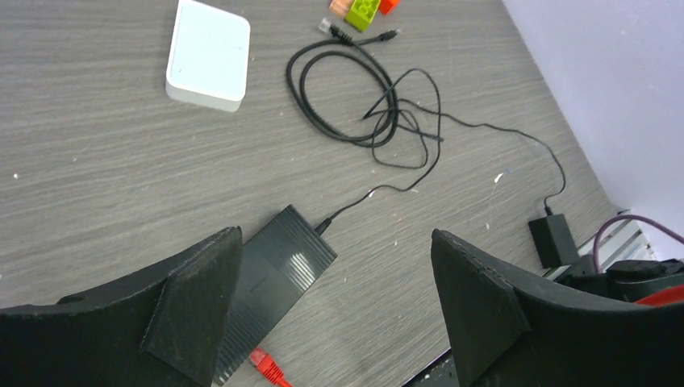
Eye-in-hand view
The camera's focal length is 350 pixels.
> Project the fingertip-to-white box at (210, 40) vector onto the approach axis: how long is it?
249 mm
